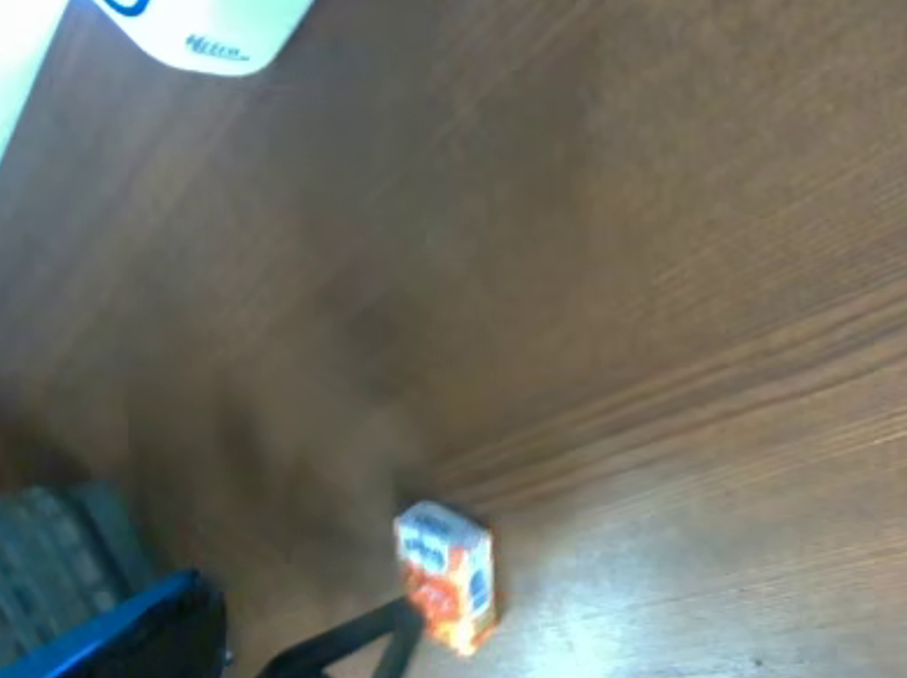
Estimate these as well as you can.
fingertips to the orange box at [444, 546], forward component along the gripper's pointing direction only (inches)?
10.0
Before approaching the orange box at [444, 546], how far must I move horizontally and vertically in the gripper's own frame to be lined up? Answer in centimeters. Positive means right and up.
(-7.0, -20.3)
